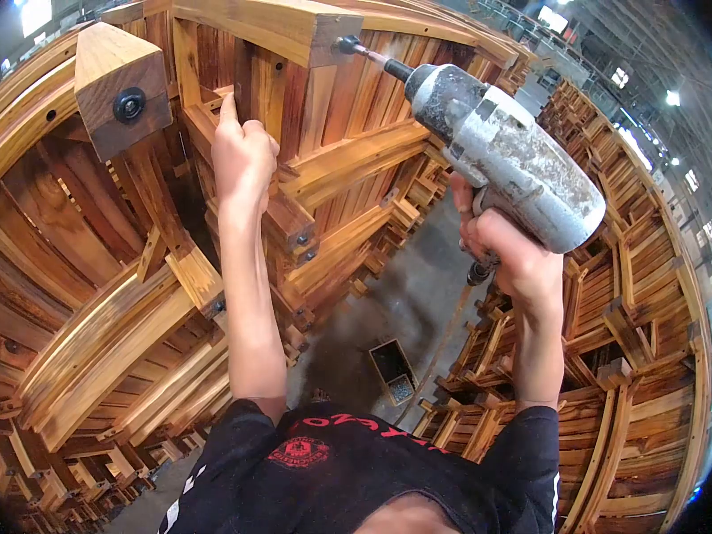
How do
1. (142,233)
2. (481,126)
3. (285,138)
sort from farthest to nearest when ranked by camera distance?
1. (285,138)
2. (142,233)
3. (481,126)

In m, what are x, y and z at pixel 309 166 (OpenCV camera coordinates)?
(-0.076, -0.165, 0.423)

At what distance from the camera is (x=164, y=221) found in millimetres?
225

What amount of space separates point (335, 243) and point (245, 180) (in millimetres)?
523

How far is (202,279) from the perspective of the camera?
0.933 ft

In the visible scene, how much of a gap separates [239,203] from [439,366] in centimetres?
166.3

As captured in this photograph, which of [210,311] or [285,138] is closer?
[210,311]

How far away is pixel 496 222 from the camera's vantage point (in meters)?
0.145

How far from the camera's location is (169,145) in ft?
2.229

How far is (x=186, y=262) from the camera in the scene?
0.288 metres

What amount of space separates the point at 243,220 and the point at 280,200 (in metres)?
0.163

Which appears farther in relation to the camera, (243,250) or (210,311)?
(210,311)

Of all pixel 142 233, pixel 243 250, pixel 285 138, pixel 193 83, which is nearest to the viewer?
pixel 243 250

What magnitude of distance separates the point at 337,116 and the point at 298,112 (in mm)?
92

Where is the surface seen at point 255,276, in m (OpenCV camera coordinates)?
(-0.097, 0.010, 0.253)

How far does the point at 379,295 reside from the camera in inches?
69.16

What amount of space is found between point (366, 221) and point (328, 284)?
0.339 m

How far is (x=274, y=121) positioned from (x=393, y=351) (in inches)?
56.49

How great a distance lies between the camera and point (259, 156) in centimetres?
21.1

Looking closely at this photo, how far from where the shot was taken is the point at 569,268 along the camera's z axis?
3.343 feet

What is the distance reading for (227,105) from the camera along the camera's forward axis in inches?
9.03

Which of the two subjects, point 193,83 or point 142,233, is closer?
point 142,233

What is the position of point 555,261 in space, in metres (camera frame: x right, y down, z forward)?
(0.138, -0.003, 0.152)
